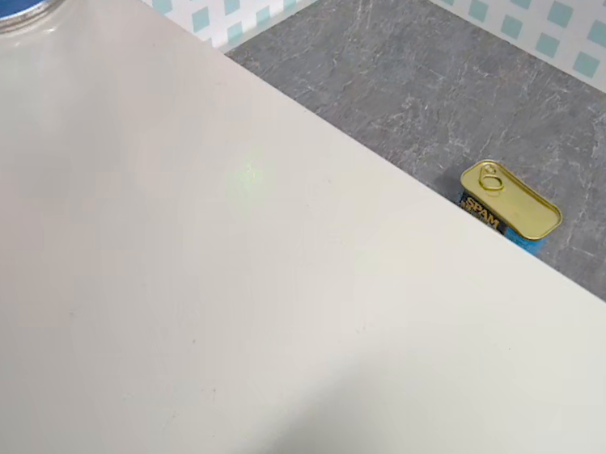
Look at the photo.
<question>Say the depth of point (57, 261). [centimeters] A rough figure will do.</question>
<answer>18 centimeters</answer>
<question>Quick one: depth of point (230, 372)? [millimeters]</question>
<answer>158 millimeters</answer>
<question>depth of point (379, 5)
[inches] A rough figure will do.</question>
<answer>35 inches</answer>
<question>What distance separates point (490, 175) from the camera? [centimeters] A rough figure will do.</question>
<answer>62 centimeters</answer>
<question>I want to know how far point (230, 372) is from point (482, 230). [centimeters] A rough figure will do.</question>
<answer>10 centimeters</answer>
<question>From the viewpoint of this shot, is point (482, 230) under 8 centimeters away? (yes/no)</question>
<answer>no</answer>
